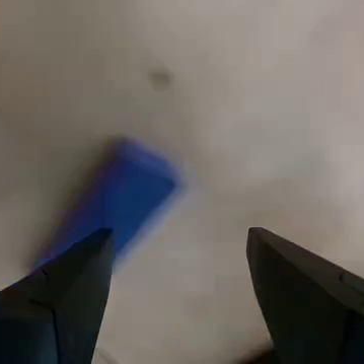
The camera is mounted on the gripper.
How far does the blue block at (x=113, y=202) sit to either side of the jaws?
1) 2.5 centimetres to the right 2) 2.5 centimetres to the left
2
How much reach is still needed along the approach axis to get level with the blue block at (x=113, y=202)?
1.8 centimetres
